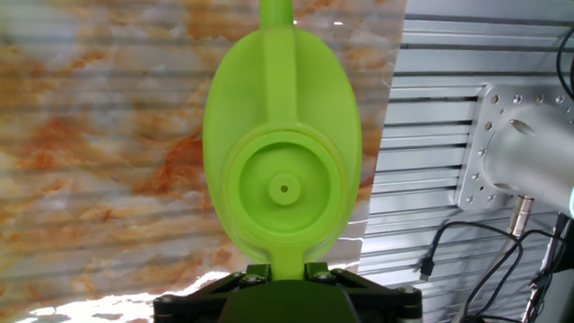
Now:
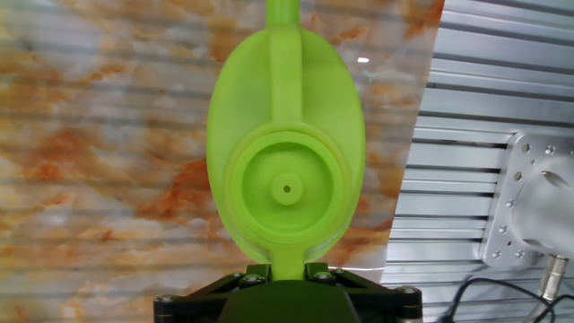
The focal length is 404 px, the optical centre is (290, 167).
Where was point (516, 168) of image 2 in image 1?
[486, 118]
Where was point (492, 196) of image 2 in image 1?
[465, 146]
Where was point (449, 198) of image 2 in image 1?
[425, 152]
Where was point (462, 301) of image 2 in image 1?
[440, 243]
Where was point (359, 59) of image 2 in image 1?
[333, 23]
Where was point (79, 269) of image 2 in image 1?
[85, 247]
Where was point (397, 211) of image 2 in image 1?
[378, 168]
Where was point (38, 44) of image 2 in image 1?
[16, 37]
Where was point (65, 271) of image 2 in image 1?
[71, 250]
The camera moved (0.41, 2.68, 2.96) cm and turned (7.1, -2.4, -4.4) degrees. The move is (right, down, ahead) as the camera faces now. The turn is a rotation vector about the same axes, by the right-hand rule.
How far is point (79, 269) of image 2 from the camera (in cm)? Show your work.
Same point in image 1: (85, 247)
Lens distortion: small
Corrected for the turn = (85, 247) rotated by (-7.1, 2.4, 4.4) degrees = (93, 283)
Shift in x = 93 - 79 = 14 px
Pixels from centre = 93 - 290 = -197 px
Depth = (focal length * move right - pixels from centre * move ahead) / shift = (404 * 0.41 - (-197) * 2.96) / 14 = (165.64 - (-583.12)) / 14 = 748.76 / 14 = 53.5 cm
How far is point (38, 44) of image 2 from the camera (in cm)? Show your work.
Same point in image 1: (16, 37)
Lens distortion: small
Corrected for the turn = (16, 37) rotated by (-7.1, 2.4, 4.4) degrees = (57, 74)
Shift in y = 74 - 44 = 30 px
Pixels from centre = 74 - 167 = -93 px
Depth = (focal length * move down - pixels from centre * move ahead) / shift = (404 * 2.68 - (-93) * 2.96) / 30 = (1082.72 - (-275.28)) / 30 = 1358 / 30 = 45.3 cm
